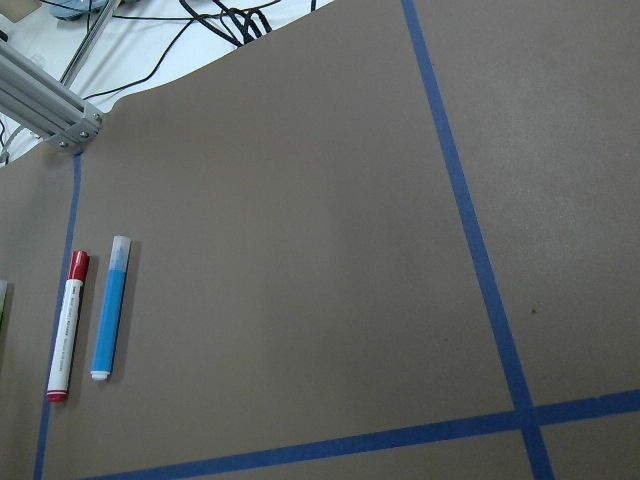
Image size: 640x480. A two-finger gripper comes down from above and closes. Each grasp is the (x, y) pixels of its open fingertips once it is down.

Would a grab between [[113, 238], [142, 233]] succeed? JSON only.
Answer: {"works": false, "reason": "off_balance"}

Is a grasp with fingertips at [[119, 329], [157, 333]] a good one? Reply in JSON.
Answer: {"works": false, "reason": "misses"}

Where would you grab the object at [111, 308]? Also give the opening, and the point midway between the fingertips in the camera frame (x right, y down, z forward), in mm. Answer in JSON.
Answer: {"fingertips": [[100, 292], [136, 291]], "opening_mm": 46, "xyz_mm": [-189, 50, 430]}

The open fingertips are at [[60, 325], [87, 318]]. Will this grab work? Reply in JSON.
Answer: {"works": true}

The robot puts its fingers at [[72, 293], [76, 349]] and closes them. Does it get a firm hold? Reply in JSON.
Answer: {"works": false, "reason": "too_narrow"}

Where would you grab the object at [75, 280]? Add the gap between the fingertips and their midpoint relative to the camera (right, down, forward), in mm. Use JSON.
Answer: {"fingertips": [[55, 325], [94, 312]], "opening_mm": 52, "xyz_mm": [-235, 77, 441]}

